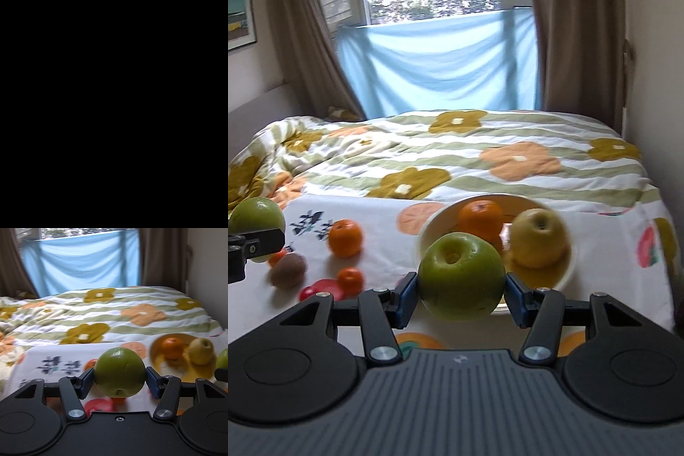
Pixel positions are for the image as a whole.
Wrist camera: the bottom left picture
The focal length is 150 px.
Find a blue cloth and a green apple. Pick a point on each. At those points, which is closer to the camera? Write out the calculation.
Blue cloth: at (82, 260), depth: about 142.2 cm
Green apple: at (120, 372), depth: about 12.6 cm
Comparison: 12.6 < 142.2
Answer: green apple
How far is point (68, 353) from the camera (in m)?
0.423
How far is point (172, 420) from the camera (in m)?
0.058
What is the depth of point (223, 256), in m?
0.781
